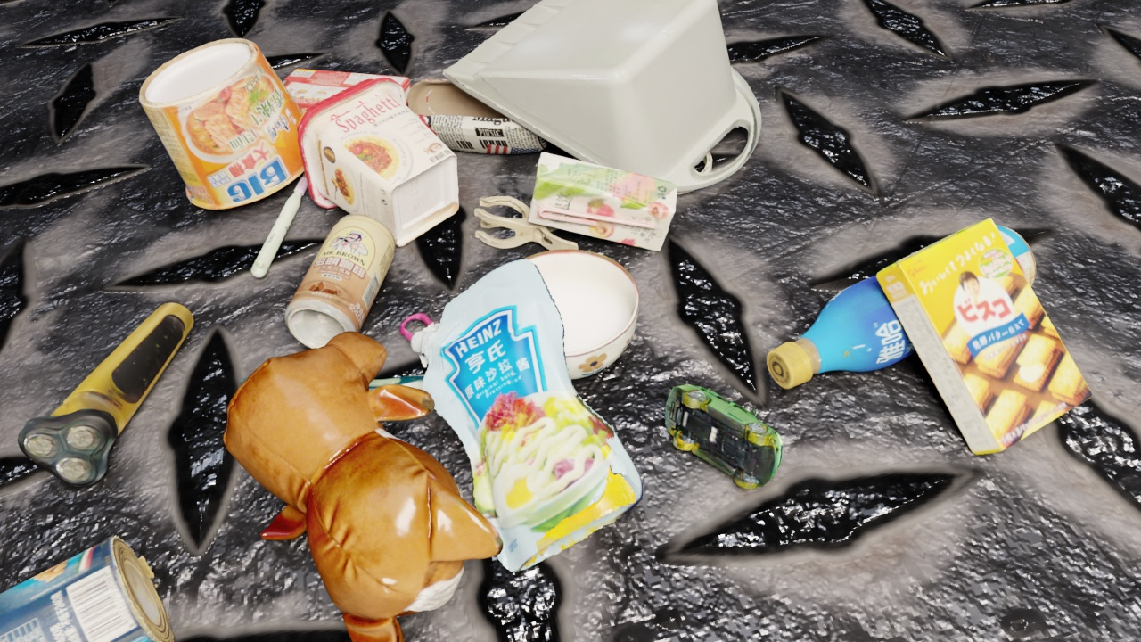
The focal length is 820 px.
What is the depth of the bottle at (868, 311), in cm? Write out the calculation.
Edges: (769, 373), (1028, 245)
Real span ≈ 21.3 cm
Span in pixels = √((1028 − 769)² + (373 − 245)²) = 289 px
Distance from the camera = focal length × real span / span in pixels = 820 × 21.3 / 289 = 60.4 cm
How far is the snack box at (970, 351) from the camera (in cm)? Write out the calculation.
Edges: (936, 242), (1039, 429)
Real span ≈ 14.5 cm
Span in pixels = √((1039 − 936)² + (429 − 242)²) = 213 px
Distance from the camera = focal length × real span / span in pixels = 820 × 14.5 / 213 = 55.8 cm
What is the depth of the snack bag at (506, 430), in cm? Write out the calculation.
Edges: (498, 267), (609, 524)
Real span ≈ 18.5 cm
Span in pixels = √((609 − 498)² + (524 − 267)²) = 280 px
Distance from the camera = focal length × real span / span in pixels = 820 × 18.5 / 280 = 54.2 cm
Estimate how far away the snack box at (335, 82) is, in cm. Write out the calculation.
Edges: (285, 86), (410, 86)
Real span ≈ 14.4 cm
Span in pixels = 410 − 285 = 125 px
Distance from the camera = focal length × real span / span in pixels = 820 × 14.4 / 125 = 94.5 cm
